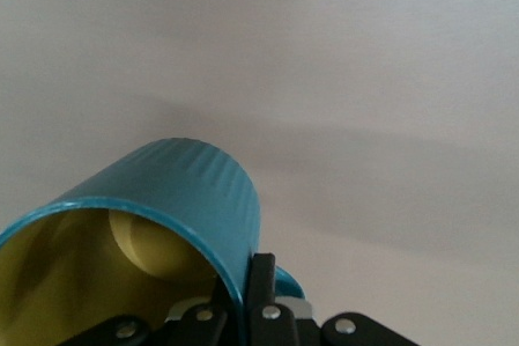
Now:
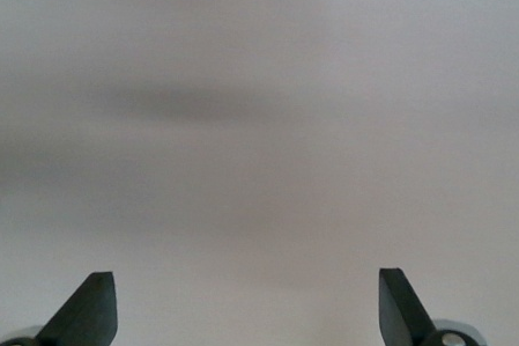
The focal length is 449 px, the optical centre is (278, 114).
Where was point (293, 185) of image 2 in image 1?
hidden
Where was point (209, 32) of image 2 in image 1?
[112, 42]
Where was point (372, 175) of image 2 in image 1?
[320, 273]
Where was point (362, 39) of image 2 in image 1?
[328, 84]
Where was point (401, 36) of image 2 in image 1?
[384, 88]
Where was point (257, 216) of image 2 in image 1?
hidden
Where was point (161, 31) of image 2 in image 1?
[45, 30]
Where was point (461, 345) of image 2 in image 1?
on the gripper
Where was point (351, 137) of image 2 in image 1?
[297, 217]
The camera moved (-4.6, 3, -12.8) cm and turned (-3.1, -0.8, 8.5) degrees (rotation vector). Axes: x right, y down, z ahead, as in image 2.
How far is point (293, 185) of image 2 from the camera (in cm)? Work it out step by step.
Match in image 1: hidden, so can't triangulate
Estimated depth ≈ 46.7 cm
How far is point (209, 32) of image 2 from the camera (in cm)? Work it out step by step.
Match in image 1: (112, 42)
Lens distortion: small
Corrected for the turn = (112, 42) rotated by (3.1, 0.8, -8.5) degrees = (107, 42)
Disparity in x = 107 − 209 = -102 px
Pixels from centre = 107 − 278 = -171 px
Depth = (focal length × move right − pixels from centre × move ahead) / disparity = (449 × (-4.6) − (-171) × (-12.8)) / (-102) = (-2065.4 − 2188.8) / (-102) = -4254.2 / (-102) = 41.7 cm
